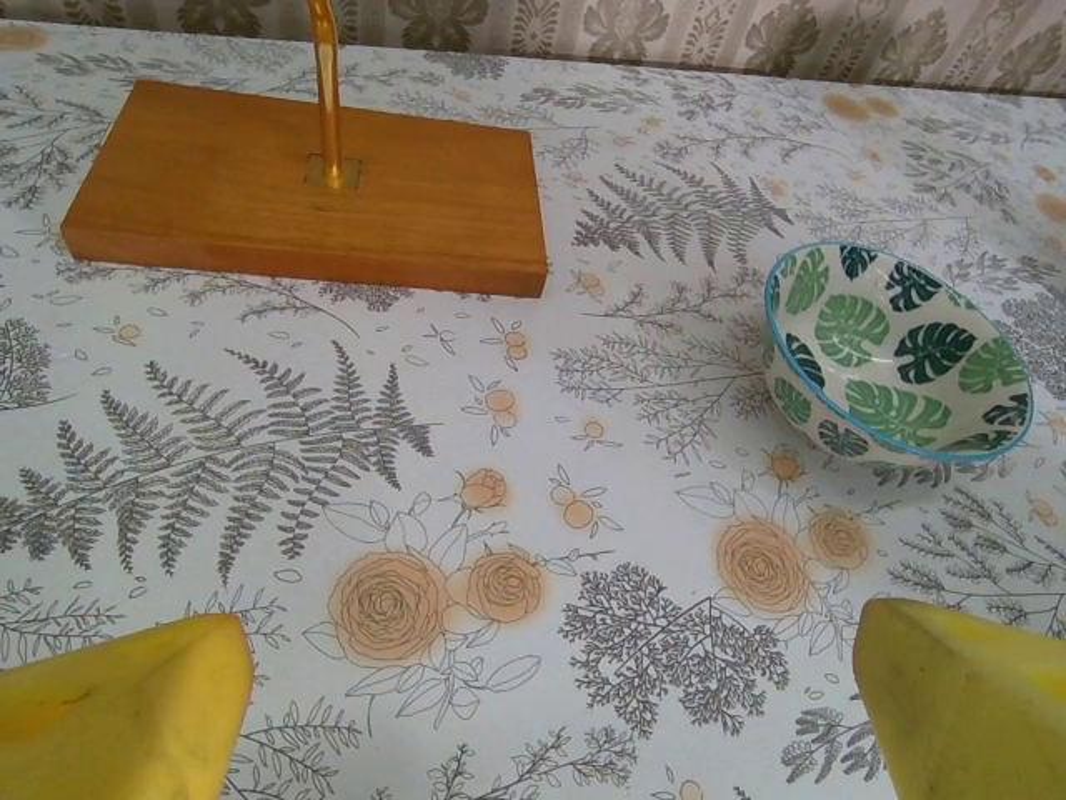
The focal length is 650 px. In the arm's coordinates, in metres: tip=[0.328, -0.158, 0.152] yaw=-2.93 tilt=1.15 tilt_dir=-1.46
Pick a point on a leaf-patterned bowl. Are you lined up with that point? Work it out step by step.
Leaf-patterned bowl: pixel (893, 374)
Spot straight below the gripper: (455, 788)
Offset right in the image ~ 0.205 m
Offset up in the image ~ 0.181 m
Image right, in the arm's axes = (cos(yaw), sin(yaw)) = (cos(-2.93), sin(-2.93)) = (-0.978, -0.210)
Image up, in the arm's axes = (-sin(yaw), cos(yaw)) = (0.210, -0.978)
Move = offset right * image right + offset up * image up = 0.205 * (-0.978, -0.210) + 0.181 * (0.210, -0.978) = (-0.162, -0.220) m
Target = tip + move = (0.328, -0.158) + (-0.162, -0.220) = (0.166, -0.378) m
Length of the move = sqrt((-0.162)**2 + (-0.220)**2) = 0.273 m
Lined up (within 0.02 m)? 0.273 >= 0.02, so no
